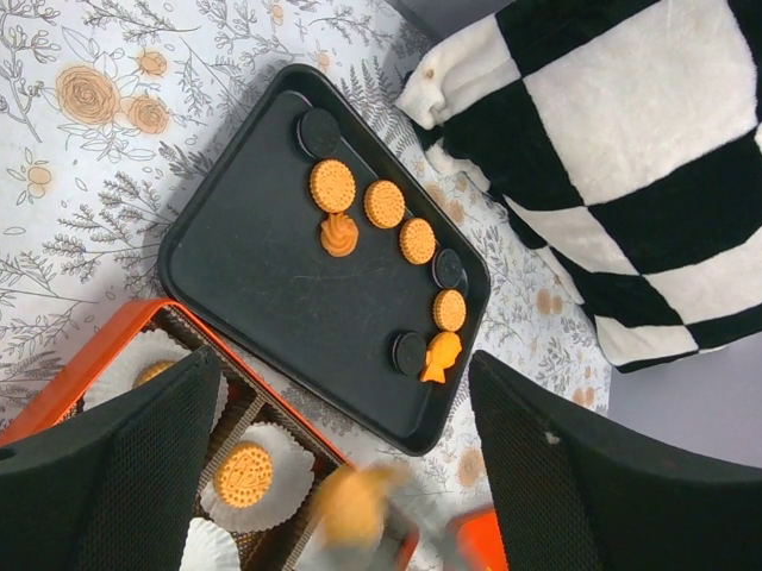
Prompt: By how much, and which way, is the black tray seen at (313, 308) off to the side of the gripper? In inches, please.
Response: Left: 1.3 in

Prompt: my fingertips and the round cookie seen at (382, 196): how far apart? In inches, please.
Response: 14.8 in

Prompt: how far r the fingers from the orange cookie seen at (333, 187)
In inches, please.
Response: 13.3 in

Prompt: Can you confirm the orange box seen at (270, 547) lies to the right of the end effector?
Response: No

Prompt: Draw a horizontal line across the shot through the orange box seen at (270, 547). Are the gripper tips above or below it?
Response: Above

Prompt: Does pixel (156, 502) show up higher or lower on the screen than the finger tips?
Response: Lower

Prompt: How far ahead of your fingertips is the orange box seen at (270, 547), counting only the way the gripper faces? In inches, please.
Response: 0.8 in

